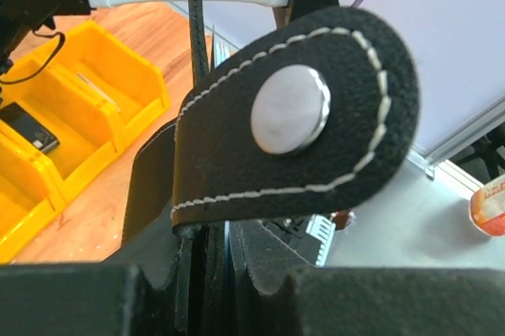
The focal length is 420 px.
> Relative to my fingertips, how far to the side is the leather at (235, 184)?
0.4 centimeters right
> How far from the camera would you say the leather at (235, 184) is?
6.0 centimeters
